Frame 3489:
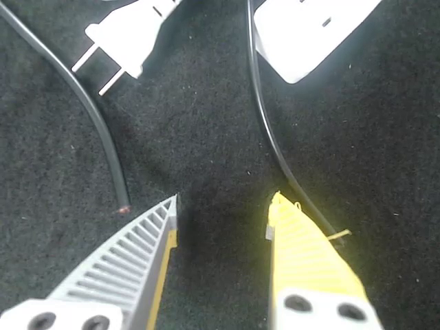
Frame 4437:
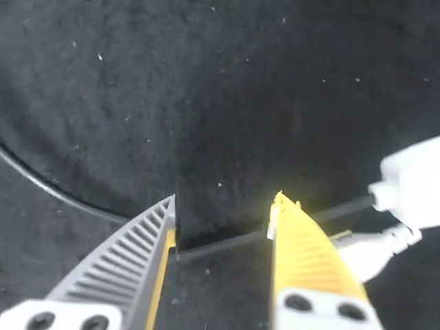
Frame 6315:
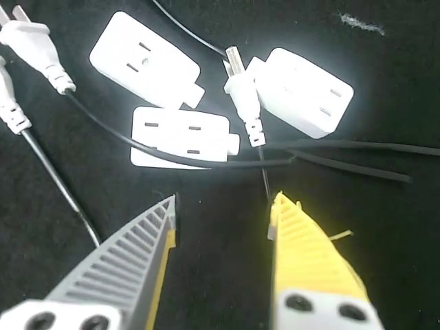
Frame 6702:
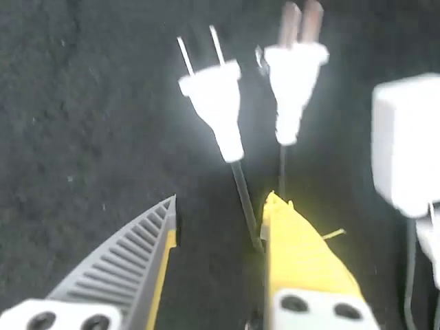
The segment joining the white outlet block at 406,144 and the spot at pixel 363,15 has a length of 5 cm.
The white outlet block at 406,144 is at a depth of 11 cm.
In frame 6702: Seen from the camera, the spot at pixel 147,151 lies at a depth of 14 cm.
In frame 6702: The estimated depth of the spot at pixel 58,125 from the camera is 14 cm.
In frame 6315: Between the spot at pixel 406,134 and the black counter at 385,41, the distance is 5 cm.
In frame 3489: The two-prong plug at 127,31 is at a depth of 11 cm.
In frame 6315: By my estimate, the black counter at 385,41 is 18 cm from the camera.
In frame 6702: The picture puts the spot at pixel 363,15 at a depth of 12 cm.
